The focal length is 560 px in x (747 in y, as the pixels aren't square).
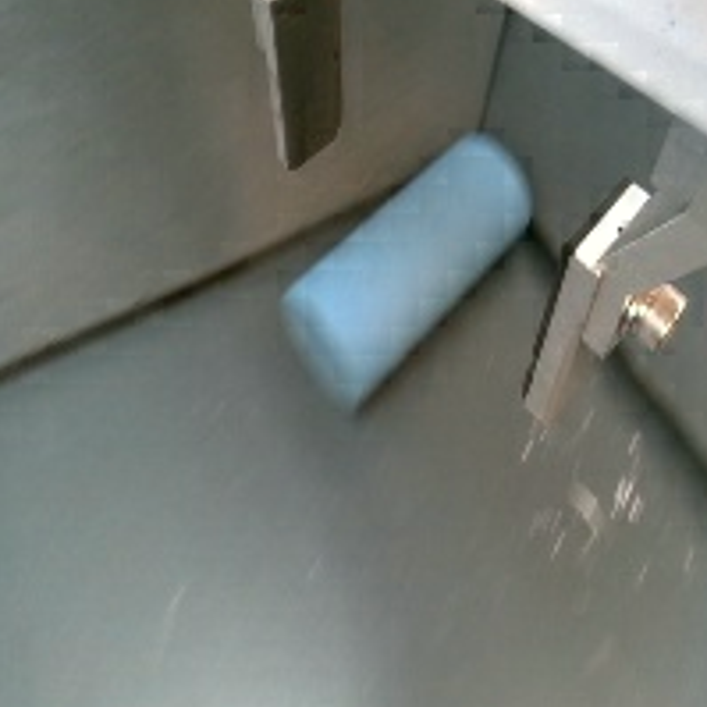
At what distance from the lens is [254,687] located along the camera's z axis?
0.166 metres

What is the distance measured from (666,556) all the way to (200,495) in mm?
160

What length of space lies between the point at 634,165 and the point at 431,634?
0.507ft

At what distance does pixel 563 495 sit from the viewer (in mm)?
192

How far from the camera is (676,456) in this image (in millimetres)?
198

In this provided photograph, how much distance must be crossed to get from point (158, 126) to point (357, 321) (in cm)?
9.7

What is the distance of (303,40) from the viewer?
0.150m

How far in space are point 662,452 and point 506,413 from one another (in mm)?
58

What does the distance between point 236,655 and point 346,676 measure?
1.34 inches

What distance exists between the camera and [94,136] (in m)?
0.209

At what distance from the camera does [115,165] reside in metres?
0.213

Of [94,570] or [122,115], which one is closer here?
[94,570]

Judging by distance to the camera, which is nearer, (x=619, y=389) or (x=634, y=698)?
(x=634, y=698)

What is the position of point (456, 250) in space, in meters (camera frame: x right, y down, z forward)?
(0.040, -0.030, 0.212)

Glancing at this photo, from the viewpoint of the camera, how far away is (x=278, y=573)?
0.596ft

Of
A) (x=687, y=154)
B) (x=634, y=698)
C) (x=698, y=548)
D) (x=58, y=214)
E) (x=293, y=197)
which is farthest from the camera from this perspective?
(x=293, y=197)

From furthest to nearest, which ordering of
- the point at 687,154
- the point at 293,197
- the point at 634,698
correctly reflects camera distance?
the point at 293,197
the point at 634,698
the point at 687,154

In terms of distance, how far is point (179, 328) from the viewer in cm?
22.6

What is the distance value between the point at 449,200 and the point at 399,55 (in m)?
0.061

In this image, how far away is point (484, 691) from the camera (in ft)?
0.540

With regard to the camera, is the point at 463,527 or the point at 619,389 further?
the point at 619,389

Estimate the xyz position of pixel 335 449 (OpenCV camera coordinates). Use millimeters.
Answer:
(-6, 26, 202)

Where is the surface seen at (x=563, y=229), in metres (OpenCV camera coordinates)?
(0.087, -0.039, 0.228)
